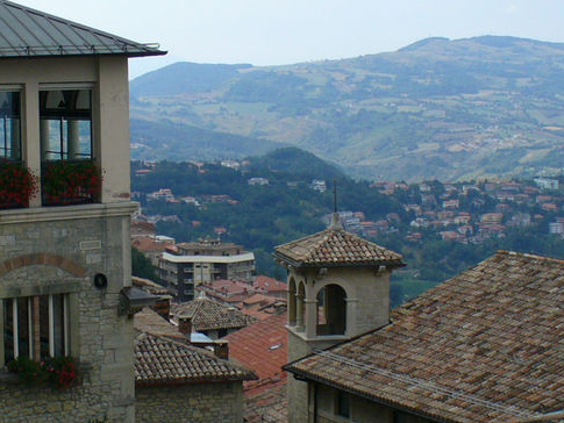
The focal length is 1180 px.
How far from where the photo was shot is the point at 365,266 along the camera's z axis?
34398 millimetres

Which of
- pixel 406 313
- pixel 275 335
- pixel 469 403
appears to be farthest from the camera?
pixel 275 335

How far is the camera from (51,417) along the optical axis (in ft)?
78.0

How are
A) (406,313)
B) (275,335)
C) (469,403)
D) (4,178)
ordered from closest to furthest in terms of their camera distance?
(4,178)
(469,403)
(406,313)
(275,335)

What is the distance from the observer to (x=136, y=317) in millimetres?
41229

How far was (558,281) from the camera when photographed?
33.4 metres

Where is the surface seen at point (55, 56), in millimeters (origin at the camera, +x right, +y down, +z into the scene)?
(-4419, -3030, 22802)

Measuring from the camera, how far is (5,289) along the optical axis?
23.0m

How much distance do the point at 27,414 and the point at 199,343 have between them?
1844 centimetres

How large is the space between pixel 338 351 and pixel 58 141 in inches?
497

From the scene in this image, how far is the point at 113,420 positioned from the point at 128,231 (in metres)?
3.95

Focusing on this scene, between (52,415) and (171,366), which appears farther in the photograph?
(171,366)

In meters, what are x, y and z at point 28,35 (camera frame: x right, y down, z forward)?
(-5.00, -3.48, 23.06)

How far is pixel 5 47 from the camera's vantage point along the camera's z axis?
22.3 m

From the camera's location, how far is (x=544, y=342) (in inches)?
1199

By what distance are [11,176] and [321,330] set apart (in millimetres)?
14897

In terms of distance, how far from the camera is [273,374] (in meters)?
48.0

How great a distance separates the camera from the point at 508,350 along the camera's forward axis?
30.7 meters

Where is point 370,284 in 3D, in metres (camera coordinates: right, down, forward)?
(2.55, 2.11, 34.57)

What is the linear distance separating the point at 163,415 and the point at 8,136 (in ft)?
29.6

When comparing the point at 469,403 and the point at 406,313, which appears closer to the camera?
the point at 469,403

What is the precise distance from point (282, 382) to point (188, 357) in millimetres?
15294
